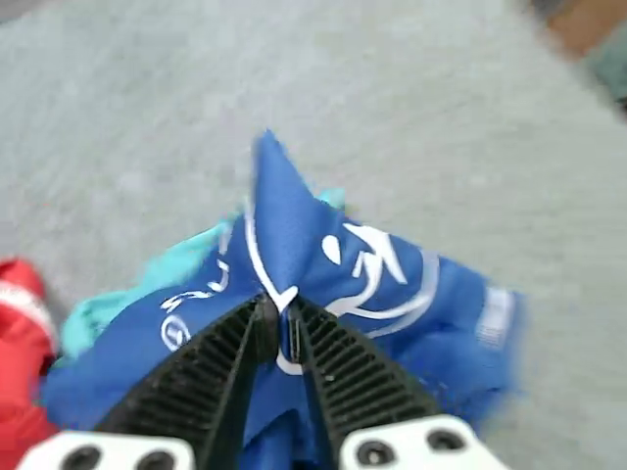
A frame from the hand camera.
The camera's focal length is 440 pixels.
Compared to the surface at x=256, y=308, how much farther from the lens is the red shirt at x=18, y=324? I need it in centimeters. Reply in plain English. 10.0 centimeters, approximately.
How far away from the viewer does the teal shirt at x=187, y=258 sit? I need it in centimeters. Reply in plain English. It's roughly 23.6 centimeters from the lens.
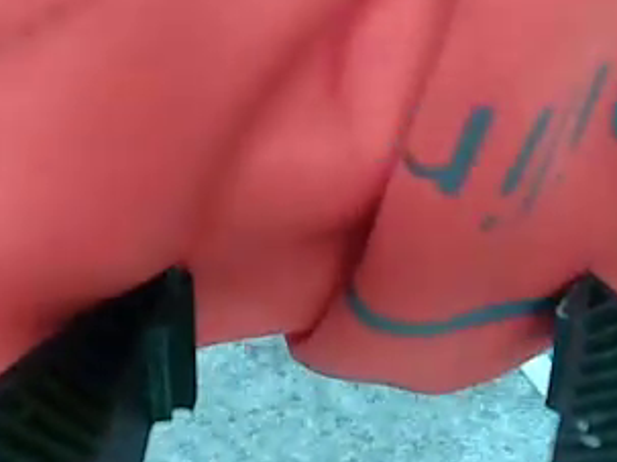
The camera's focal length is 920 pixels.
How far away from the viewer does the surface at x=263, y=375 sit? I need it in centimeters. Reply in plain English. It's roughly 16.3 centimeters from the lens.
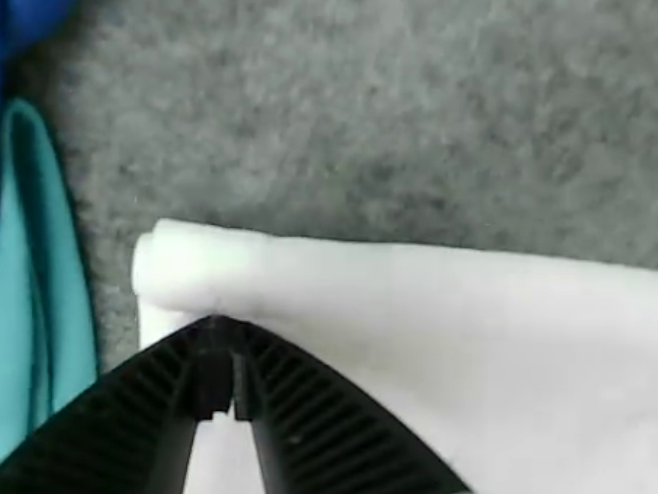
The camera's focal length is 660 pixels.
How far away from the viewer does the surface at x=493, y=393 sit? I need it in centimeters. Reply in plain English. It's roughly 12.8 centimeters from the lens.
